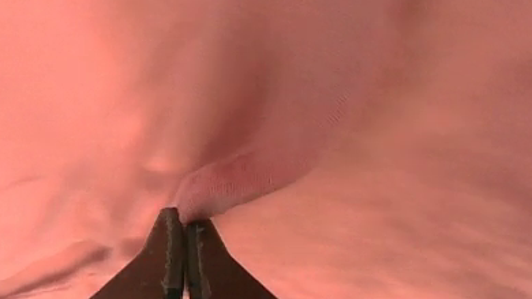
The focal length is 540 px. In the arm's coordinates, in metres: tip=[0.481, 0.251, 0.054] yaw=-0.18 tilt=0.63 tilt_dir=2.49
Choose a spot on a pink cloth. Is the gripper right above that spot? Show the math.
Pink cloth: at (355, 22)
Where the gripper would land: (226, 183)
Gap right in the picture ~ 0.029 m
Gap up in the picture ~ 0.054 m
Picture right, in the arm's axes = (cos(yaw), sin(yaw)) = (cos(-0.18), sin(-0.18)) = (0.984, -0.179)
Picture up, in the arm's axes = (-sin(yaw), cos(yaw)) = (0.179, 0.984)
Move = gap right * picture right + gap up * picture up = 0.029 * (0.984, -0.179) + 0.054 * (0.179, 0.984) = (0.038, 0.048) m
New position = tip + move = (0.481, 0.251) + (0.038, 0.048) = (0.519, 0.299) m
Length of the move = sqrt(0.038**2 + 0.048**2) = 0.061 m
Lined up (within 0.02 m)? 0.061 >= 0.02, so no
